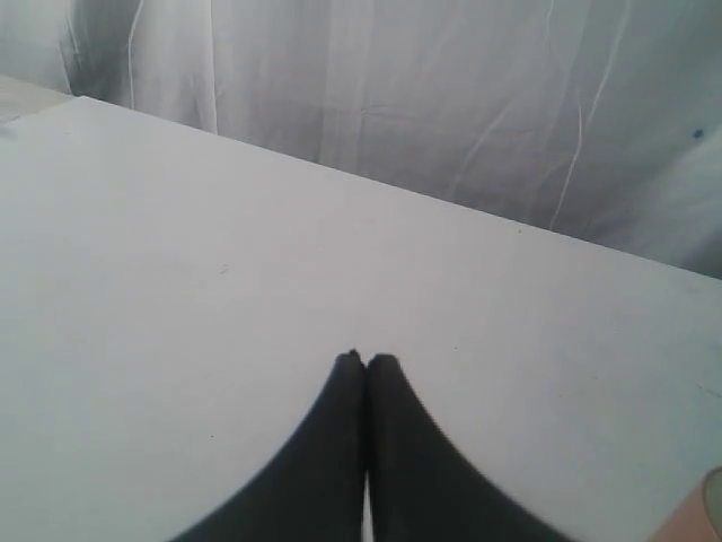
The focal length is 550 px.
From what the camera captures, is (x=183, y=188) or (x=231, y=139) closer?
(x=183, y=188)

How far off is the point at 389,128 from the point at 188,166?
0.951ft

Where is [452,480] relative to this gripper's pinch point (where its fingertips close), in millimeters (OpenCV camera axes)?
(10, -2, -48)

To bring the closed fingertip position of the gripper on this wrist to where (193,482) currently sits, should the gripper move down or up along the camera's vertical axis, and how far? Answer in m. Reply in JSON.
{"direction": "down", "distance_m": 0.116}

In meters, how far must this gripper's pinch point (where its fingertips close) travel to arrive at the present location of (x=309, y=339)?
0.369

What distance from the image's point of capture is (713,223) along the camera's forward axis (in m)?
0.780

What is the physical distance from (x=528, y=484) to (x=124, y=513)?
0.860ft

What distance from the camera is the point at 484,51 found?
0.732m

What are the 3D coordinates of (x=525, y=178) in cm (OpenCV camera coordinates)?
(24.3, -9.8, 81.4)

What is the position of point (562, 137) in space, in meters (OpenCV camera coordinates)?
(0.281, -0.150, 0.773)

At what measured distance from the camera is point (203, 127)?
88.7 cm

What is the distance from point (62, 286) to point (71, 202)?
0.158 metres

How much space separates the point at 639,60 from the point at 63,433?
2.404ft

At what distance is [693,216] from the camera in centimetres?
78.4

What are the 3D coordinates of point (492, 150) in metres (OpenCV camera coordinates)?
(0.192, -0.137, 0.800)

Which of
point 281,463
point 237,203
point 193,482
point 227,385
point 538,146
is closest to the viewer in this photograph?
point 281,463

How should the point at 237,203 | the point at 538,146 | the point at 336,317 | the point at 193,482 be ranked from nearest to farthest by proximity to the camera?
the point at 193,482, the point at 336,317, the point at 237,203, the point at 538,146

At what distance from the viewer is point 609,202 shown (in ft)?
2.647

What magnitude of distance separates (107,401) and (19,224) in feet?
0.879

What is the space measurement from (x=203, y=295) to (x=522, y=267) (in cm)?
36.6

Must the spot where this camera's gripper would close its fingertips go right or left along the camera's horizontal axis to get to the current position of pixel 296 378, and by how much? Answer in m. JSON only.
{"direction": "left", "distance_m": 0.051}

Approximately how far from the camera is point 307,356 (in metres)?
0.463

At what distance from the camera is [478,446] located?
0.411 m

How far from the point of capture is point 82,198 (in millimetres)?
624

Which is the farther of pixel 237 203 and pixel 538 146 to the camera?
pixel 538 146

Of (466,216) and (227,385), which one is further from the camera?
(466,216)

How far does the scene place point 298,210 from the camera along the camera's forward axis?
685mm
